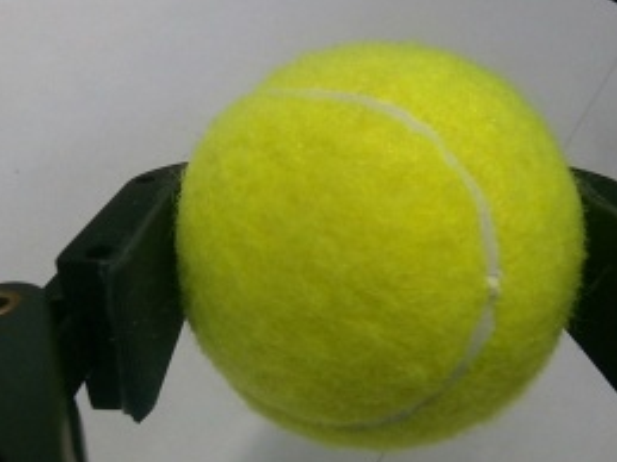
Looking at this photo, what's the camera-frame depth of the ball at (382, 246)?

Around 7 centimetres.

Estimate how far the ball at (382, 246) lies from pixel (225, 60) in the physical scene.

Around 23 centimetres.

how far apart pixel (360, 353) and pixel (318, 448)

Around 12 centimetres.

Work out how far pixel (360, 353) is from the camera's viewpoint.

Around 7 centimetres.

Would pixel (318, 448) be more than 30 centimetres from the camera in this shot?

No.

